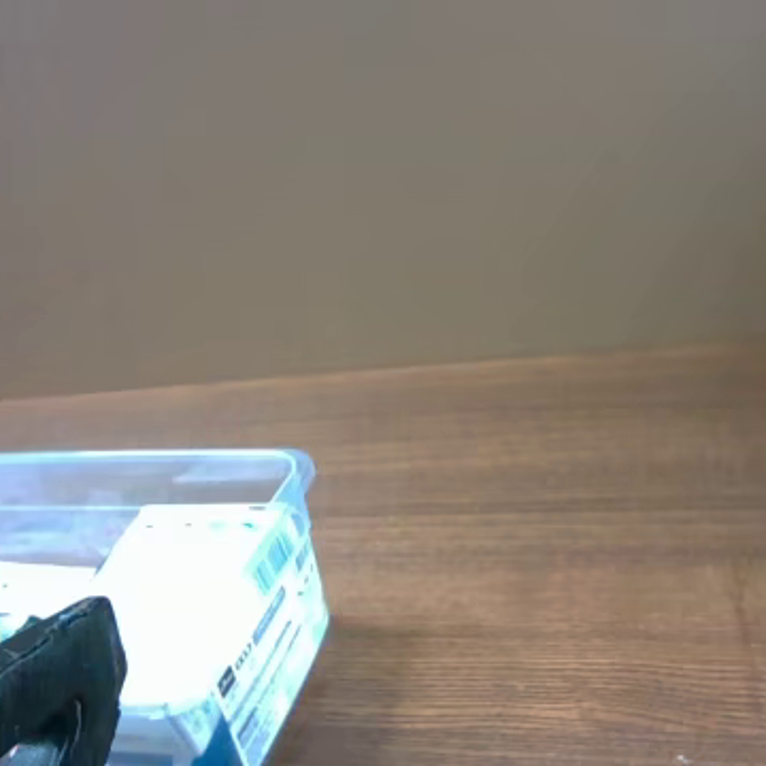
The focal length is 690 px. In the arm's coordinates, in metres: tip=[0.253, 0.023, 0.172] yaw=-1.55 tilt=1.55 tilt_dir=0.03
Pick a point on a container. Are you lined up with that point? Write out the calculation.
Container: at (169, 530)
Spot straight below the gripper: below the picture
Gap right in the picture ≈ -0.161 m
Gap up in the picture ≈ 0.189 m
Picture right, in the arm's axes = (cos(yaw), sin(yaw)) = (cos(-1.55), sin(-1.55)) = (0.021, -1.000)
Picture up, in the arm's axes = (-sin(yaw), cos(yaw)) = (1.000, 0.021)
Move = gap right × picture right + gap up × picture up = -0.161 × (0.021, -1.000) + 0.189 × (1.000, 0.021) = (0.186, 0.165) m
Target = tip + move = (0.253, 0.023) + (0.186, 0.165) = (0.439, 0.188) m
Length of the move = √(0.186² + 0.165²) = 0.249 m
Lined up (within 0.02 m)? 0.249 ≥ 0.02, so no
